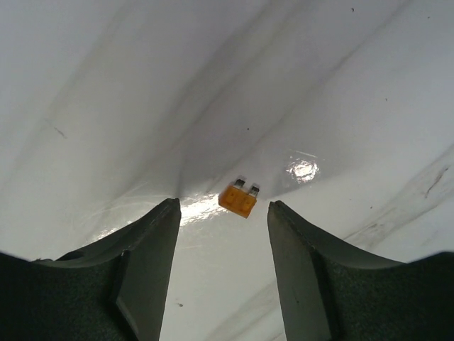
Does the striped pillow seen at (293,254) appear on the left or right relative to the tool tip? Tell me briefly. This image doesn't seem to have a striped pillow in it.
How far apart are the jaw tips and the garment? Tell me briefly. I can't tell, because I don't see any garment.
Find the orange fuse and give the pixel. (238,197)
